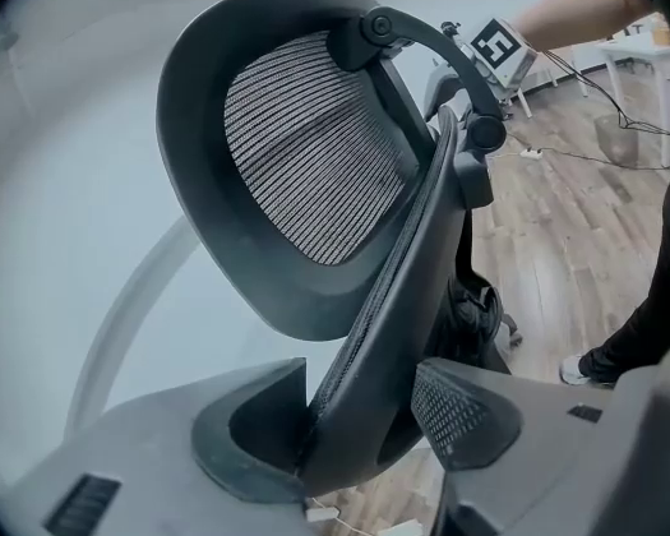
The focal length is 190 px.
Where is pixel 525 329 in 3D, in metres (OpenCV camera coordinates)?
(0.895, 0.304, 0.643)

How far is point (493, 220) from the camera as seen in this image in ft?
3.683

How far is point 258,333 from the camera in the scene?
1.135 m

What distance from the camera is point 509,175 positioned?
1.177 m

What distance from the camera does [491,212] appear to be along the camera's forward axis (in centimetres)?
116.3

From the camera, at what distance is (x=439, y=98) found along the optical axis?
236 mm

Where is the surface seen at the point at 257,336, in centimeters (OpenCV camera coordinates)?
(-48.3, 41.8, 112.7)

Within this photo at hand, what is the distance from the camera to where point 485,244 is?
3.553 feet

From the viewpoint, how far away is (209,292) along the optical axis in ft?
3.382

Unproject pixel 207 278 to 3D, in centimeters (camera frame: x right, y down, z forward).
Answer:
(-74.2, 6.4, 103.1)

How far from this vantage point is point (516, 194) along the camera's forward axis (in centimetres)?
104.6

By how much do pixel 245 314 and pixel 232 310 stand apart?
0.266ft

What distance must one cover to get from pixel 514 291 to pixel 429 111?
103.6 centimetres

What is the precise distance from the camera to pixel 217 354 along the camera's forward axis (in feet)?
3.292

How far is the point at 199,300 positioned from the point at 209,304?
6.2 cm
